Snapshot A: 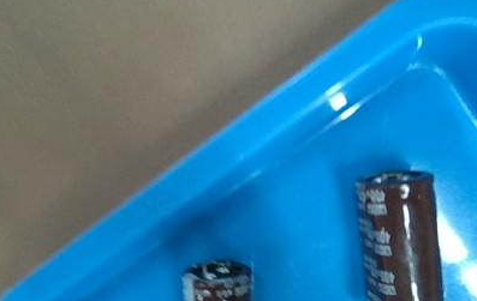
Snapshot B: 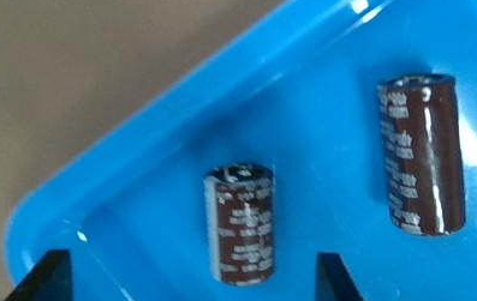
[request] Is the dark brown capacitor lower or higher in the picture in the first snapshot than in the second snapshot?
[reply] Lower.
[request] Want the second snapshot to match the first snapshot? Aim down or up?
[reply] Up.
